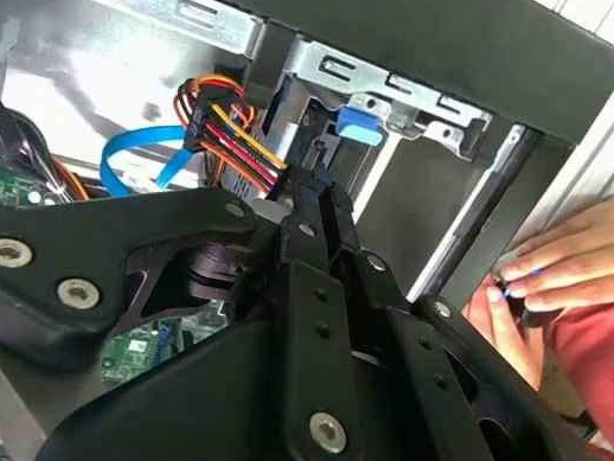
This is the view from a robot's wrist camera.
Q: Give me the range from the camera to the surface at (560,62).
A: That's 16.7 centimetres.
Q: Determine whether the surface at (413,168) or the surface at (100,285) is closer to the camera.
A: That would be the surface at (100,285).
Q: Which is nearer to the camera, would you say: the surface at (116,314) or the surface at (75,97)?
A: Going with the surface at (116,314).
